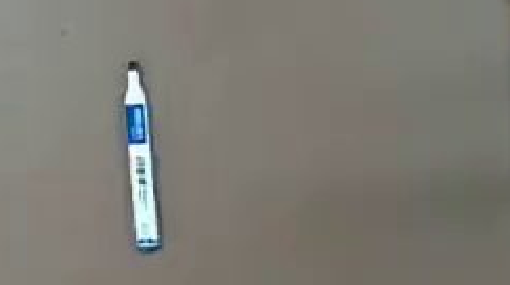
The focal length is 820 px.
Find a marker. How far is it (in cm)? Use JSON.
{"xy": [135, 101], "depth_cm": 57.7}
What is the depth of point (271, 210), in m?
0.588
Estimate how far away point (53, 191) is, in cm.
59.5
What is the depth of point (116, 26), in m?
0.579
